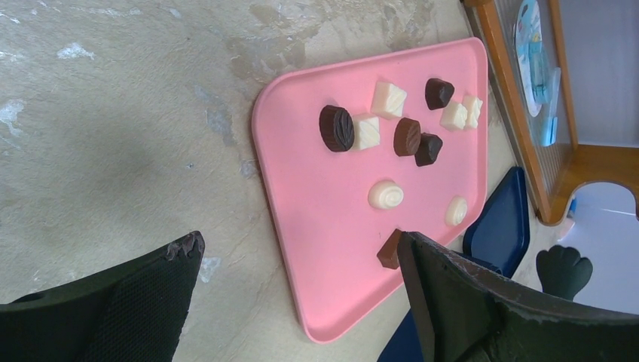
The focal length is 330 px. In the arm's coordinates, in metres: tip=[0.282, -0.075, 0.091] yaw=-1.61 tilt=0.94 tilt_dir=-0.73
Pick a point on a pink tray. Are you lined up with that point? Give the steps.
Pink tray: at (334, 231)
Where the gripper would land if lowered straight down: (229, 207)
Gap right in the picture: about 0.090 m
Gap up in the picture: about -0.034 m
Picture right, in the arm's axes = (cos(yaw), sin(yaw)) = (cos(-1.61), sin(-1.61)) = (-0.039, -0.999)
Picture up, in the arm's axes = (-sin(yaw), cos(yaw)) = (0.999, -0.039)
Move = gap right * picture right + gap up * picture up = 0.090 * (-0.039, -0.999) + (-0.034) * (0.999, -0.039) = (-0.037, -0.089) m
Target = tip + move = (0.282, -0.075) + (-0.037, -0.089) = (0.245, -0.164) m
Length of the move = sqrt((-0.037)^2 + (-0.089)^2) = 0.096 m
Lined up (within 0.02 m)? 0.096 >= 0.02, so no
